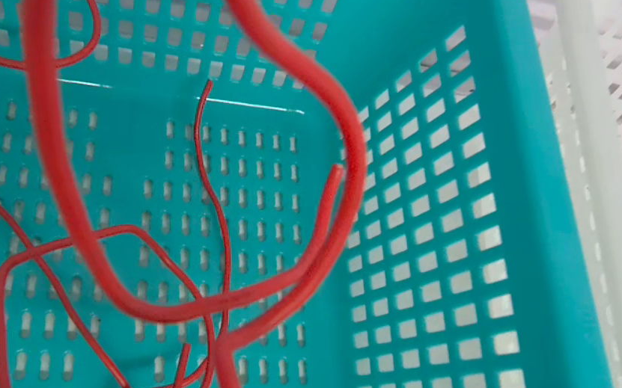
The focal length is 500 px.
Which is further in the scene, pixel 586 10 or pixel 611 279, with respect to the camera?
pixel 586 10

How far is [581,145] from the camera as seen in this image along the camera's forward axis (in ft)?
0.592

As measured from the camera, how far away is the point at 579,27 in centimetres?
20.0

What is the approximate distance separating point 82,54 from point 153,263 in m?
0.093

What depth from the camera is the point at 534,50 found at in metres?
0.185

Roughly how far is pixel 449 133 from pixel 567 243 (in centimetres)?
5.6

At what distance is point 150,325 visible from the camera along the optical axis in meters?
0.203

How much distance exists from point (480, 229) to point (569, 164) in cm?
3.6

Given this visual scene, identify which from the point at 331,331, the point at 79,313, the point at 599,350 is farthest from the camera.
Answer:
the point at 331,331

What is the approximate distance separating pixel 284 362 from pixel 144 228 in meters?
0.084

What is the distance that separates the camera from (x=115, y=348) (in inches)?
7.65

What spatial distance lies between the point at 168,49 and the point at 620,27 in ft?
0.673

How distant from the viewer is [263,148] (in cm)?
25.5

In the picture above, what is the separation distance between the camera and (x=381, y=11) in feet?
0.739

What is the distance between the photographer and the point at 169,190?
0.232m

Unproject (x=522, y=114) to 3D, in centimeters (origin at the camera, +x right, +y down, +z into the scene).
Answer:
(6.4, -2.2, 17.1)

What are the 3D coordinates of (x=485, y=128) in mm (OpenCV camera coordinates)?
(56, -19, 180)

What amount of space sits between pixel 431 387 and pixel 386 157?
0.089m

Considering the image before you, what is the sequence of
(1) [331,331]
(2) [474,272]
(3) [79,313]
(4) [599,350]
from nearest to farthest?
1. (4) [599,350]
2. (2) [474,272]
3. (3) [79,313]
4. (1) [331,331]

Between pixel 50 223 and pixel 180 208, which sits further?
pixel 180 208

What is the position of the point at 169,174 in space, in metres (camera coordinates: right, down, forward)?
(-0.068, -0.008, 0.232)

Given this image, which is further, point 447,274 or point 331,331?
point 331,331

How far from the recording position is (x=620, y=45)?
26.7cm
